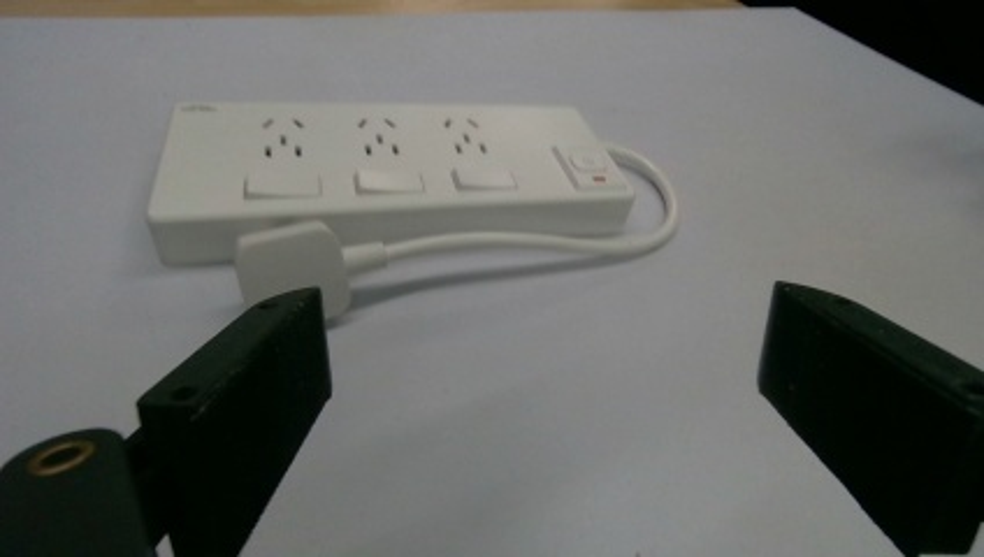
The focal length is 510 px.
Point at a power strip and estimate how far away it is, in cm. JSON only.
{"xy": [391, 170], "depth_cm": 23.0}
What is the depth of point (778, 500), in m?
0.178
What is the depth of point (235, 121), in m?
0.236
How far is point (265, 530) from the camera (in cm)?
14.5
